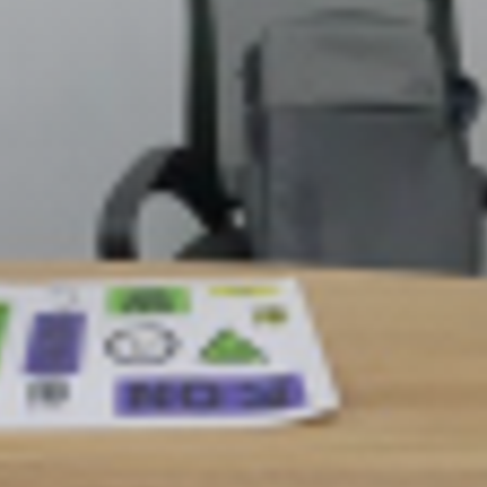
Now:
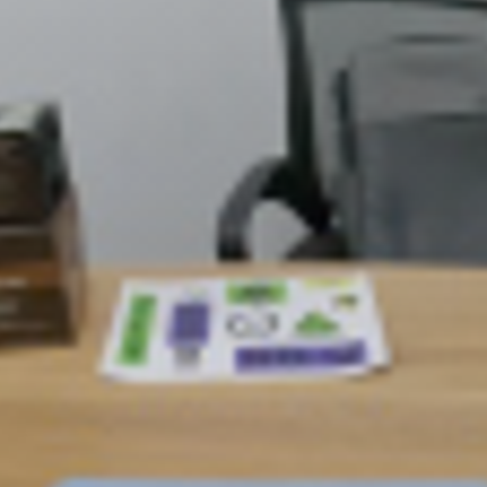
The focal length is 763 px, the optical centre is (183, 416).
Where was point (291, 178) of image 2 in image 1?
[187, 168]
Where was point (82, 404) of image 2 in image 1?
out of view
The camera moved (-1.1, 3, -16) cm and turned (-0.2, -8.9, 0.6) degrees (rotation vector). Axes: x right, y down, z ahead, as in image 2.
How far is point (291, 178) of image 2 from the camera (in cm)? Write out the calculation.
In image 1: (187, 168)
Lens distortion: too large to triangulate
Estimated depth ≈ 121.8 cm
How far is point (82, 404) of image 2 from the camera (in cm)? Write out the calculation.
In image 1: out of view, so can't triangulate
Estimated depth ≈ 50.9 cm
